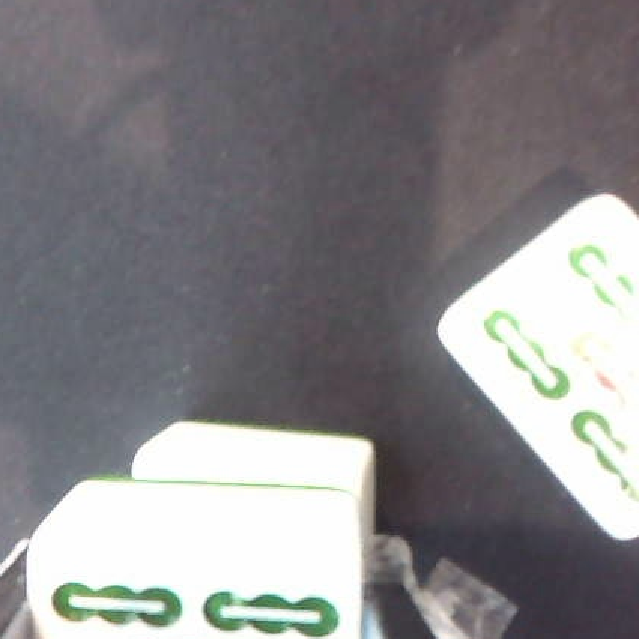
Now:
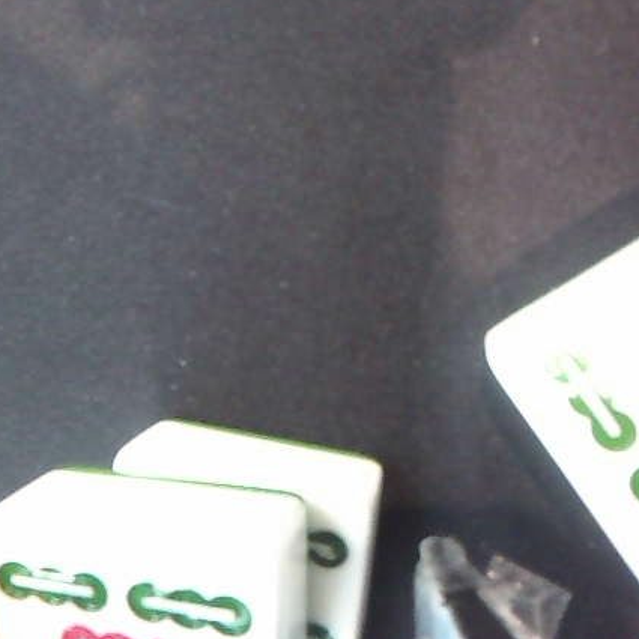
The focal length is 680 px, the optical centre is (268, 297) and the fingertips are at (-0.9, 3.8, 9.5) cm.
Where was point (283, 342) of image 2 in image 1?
[270, 341]
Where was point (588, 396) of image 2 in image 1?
[525, 353]
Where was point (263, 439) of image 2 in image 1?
[268, 431]
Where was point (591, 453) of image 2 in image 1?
[534, 403]
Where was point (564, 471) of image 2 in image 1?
[513, 423]
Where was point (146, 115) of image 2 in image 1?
[133, 152]
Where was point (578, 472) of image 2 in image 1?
[525, 422]
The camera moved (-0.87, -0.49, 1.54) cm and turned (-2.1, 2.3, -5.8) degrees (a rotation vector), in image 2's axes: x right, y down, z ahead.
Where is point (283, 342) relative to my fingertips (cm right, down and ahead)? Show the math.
Same point in image 1: (270, 341)
Lens distortion: small
Without the rotation = (270, 341) rotated by (2.1, -2.3, 5.8) degrees = (240, 315)
Shift in x = 240 - 283 = -43 px
Pixels from centre = 240 - 268 = -28 px
Depth = (focal length * move right - pixels from centre * move ahead) / shift = (680 * (-0.87) - (-28) * 1.54) / (-43) = (-591.6 - (-43.12)) / (-43) = -548.48 / (-43) = 12.8 cm
Right of the camera = (x - centre x) * depth / focal length = (283 - 268) * 12.8 / 680 = 0.3 cm
Down from the camera = (y - centre y) * depth / focal length = (342 - 297) * 12.8 / 680 = 0.8 cm
From the fingertips = (right, down, depth) - fingertips = (0.3, 0.8, 12.8) - (-0.9, 3.8, 9.5) = (1.2, -3.0, 3.3) cm
Between the fingers? no
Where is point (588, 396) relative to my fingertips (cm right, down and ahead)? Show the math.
Same point in image 1: (525, 353)
Lens distortion: small
Without the rotation = (525, 353) rotated by (2.1, -2.3, 5.8) degrees = (488, 351)
Shift in x = 488 - 588 = -100 px
Pixels from centre = 488 - 268 = 220 px
Depth = (focal length * move right - pixels from centre * move ahead) / shift = (680 * (-0.87) - 220 * 1.54) / (-100) = (-591.6 - 338.8) / (-100) = -930.4 / (-100) = 9.3 cm
Right of the camera = (x - centre x) * depth / focal length = (588 - 268) * 9.3 / 680 = 4.4 cm
Down from the camera = (y - centre y) * depth / focal length = (396 - 297) * 9.3 / 680 = 1.4 cm
From the fingertips = (right, down, depth) - fingertips = (4.4, 1.4, 9.3) - (-0.9, 3.8, 9.5) = (5.3, -2.4, -0.2) cm
Between the fingers? no
